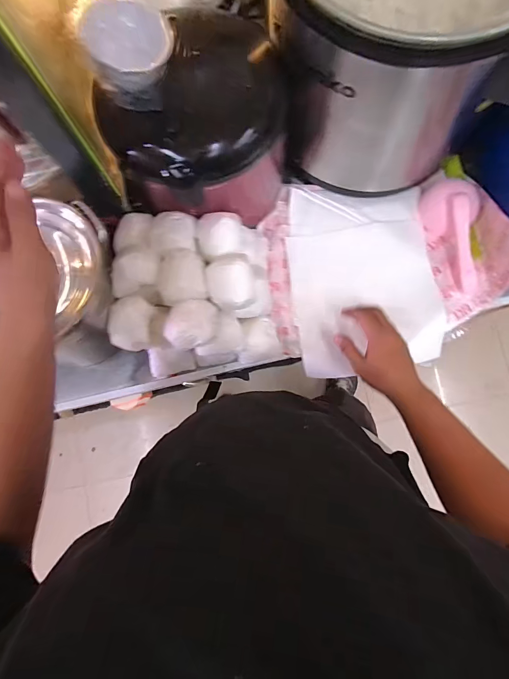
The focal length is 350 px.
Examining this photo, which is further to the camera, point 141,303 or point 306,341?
point 306,341

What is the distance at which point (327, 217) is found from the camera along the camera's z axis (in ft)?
2.19

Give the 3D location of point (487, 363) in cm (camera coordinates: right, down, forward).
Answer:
(94.6, 9.8, 142.9)

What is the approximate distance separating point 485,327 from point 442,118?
1.13m

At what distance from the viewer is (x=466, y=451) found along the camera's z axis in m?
0.42

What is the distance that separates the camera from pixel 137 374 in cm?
61.6

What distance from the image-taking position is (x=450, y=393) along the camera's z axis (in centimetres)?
154.7

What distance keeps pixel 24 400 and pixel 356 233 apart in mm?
582

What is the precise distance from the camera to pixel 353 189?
676 mm

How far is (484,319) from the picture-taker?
1.41 meters

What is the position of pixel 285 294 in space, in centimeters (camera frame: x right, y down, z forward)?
(5.6, -8.1, 62.8)

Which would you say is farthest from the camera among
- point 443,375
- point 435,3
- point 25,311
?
point 443,375

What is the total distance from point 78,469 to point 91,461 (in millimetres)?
50

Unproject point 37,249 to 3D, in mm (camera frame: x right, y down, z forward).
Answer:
(-190, -79, 309)

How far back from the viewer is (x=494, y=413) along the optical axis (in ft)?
4.67

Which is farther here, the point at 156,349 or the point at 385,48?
the point at 156,349

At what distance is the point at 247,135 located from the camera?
48.6cm

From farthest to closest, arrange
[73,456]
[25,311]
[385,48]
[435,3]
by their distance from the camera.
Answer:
[73,456] > [435,3] > [385,48] > [25,311]

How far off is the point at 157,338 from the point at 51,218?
207mm

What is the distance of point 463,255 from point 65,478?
56.32 inches

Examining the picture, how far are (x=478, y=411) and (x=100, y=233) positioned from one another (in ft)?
5.17

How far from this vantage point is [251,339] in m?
0.57

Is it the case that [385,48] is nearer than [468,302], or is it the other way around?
[385,48]
